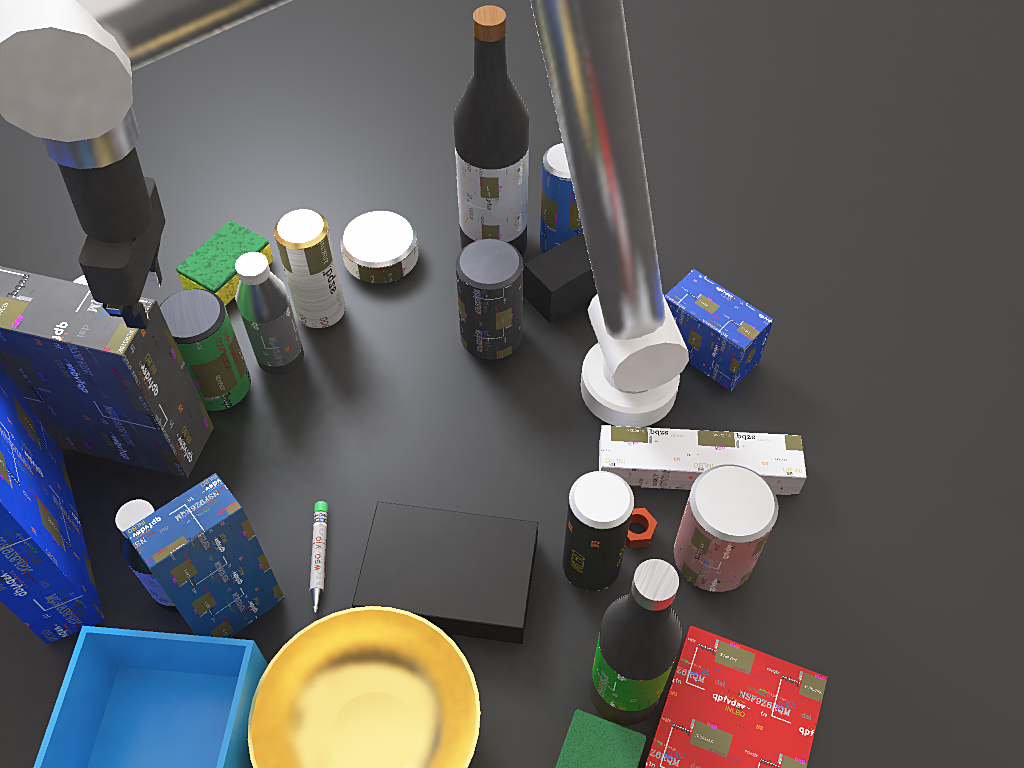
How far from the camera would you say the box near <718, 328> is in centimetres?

99.2 cm

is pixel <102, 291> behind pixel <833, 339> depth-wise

no

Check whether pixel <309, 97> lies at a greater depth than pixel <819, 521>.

yes

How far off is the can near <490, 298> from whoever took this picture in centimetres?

97.2 cm

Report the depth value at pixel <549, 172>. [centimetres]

103.6 cm

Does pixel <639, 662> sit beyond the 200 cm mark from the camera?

no

